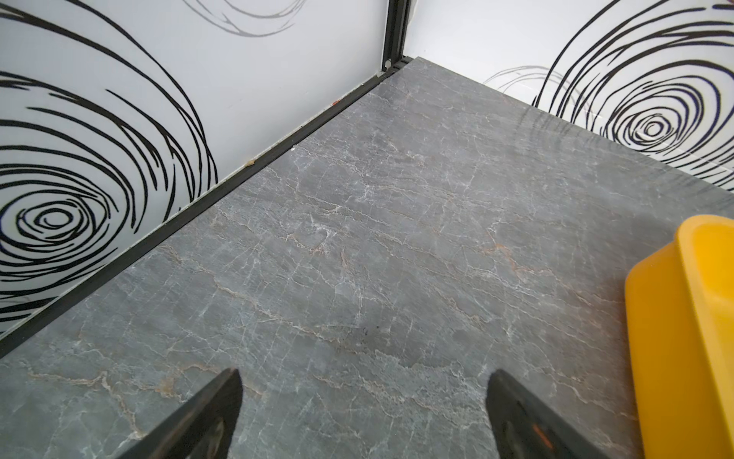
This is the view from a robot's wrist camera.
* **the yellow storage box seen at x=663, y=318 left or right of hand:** Right.
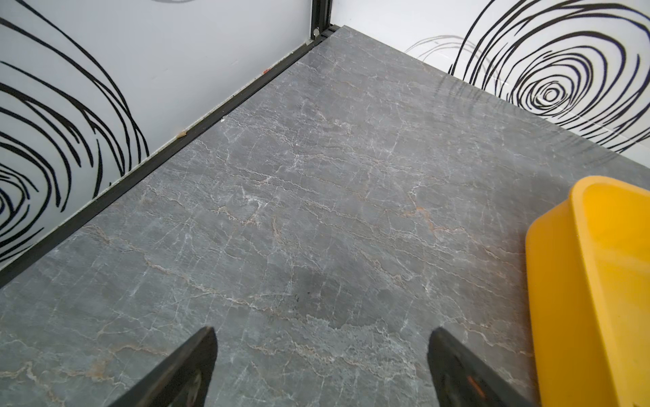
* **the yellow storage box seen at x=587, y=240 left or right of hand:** Right.
